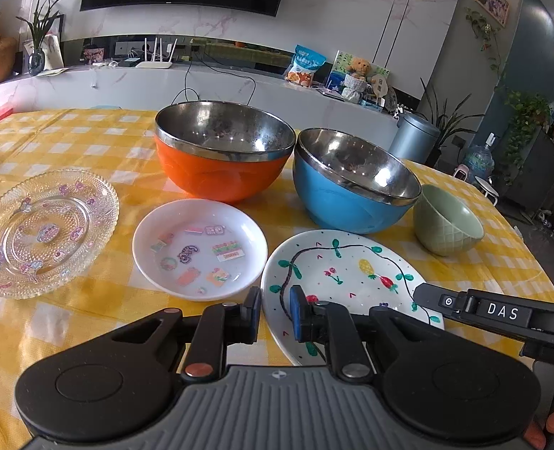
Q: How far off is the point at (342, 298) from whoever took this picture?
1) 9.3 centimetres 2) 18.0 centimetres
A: 2)
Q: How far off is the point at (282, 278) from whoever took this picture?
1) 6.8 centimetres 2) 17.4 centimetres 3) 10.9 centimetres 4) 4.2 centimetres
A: 2)
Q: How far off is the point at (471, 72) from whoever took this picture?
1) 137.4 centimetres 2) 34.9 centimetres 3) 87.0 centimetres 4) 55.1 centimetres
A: 1)
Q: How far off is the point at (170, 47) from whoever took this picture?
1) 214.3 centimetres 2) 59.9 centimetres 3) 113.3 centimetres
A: 3)
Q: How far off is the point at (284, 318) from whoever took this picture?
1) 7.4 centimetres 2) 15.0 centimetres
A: 2)
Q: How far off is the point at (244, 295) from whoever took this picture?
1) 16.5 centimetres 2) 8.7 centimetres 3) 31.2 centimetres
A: 1)
